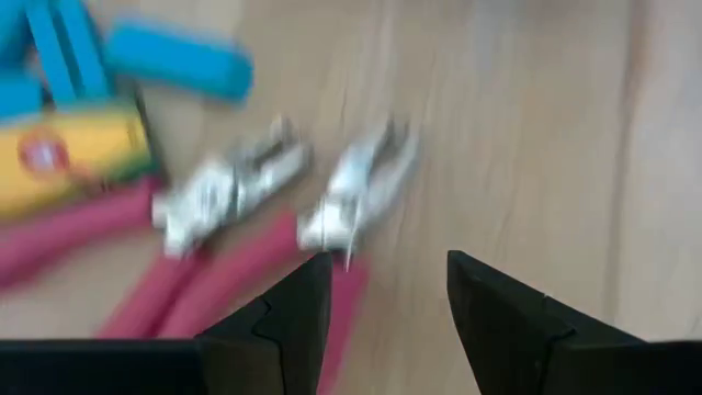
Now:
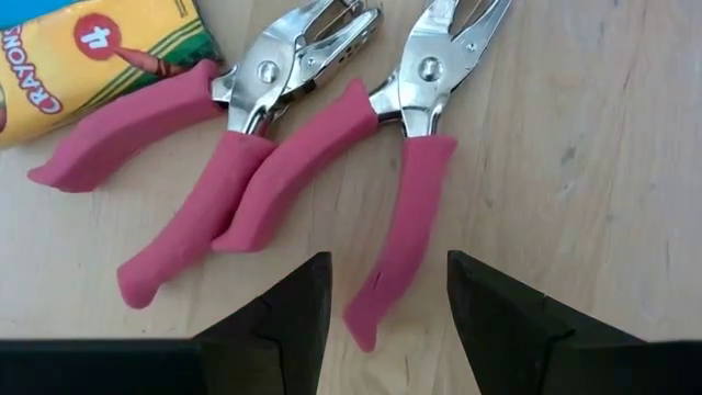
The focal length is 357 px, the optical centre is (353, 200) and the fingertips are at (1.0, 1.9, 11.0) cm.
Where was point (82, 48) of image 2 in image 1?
[27, 162]
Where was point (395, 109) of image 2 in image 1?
[319, 244]
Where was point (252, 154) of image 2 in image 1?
[183, 271]
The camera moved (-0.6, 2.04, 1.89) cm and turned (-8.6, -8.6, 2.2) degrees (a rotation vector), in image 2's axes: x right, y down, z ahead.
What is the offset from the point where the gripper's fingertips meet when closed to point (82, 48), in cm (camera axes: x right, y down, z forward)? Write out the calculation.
In image 1: (27, 162)
Lens distortion: small
Corrected for the turn = (27, 162) rotated by (8.6, 8.6, -2.2) degrees = (106, 125)
Shift in y = 125 - 48 = 77 px
Pixels from centre = 125 - 200 = -75 px
Depth = (focal length * move down - pixels from centre * move ahead) / shift = (357 * 2.04 - (-75) * 1.89) / 77 = (728.28 - (-141.75)) / 77 = 870.03 / 77 = 11.3 cm
Right of the camera: about -8.7 cm
Down from the camera: about -4.9 cm
Offset = (right, down, depth) - fingertips = (-8.7, -4.9, 11.3) - (1.0, 1.9, 11.0) = (-9.7, -6.8, 0.3) cm
Between the fingers? no
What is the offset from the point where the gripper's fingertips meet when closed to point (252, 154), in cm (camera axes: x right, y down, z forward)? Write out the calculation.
In image 1: (183, 271)
Lens distortion: small
Corrected for the turn = (183, 271) rotated by (8.6, 8.6, -2.2) degrees = (249, 219)
Shift in y = 219 - 154 = 65 px
Pixels from centre = 219 - 200 = 19 px
Depth = (focal length * move down - pixels from centre * move ahead) / shift = (357 * 2.04 - 19 * 1.89) / 65 = (728.28 - 35.91) / 65 = 692.37 / 65 = 10.7 cm
Right of the camera = (x - centre x) * depth / focal length = (252 - 353) * 10.7 / 357 = -3.0 cm
Down from the camera = (y - centre y) * depth / focal length = (154 - 200) * 10.7 / 357 = -1.4 cm
Offset = (right, down, depth) - fingertips = (-3.0, -1.4, 10.7) - (1.0, 1.9, 11.0) = (-4.0, -3.3, -0.3) cm
Between the fingers? no
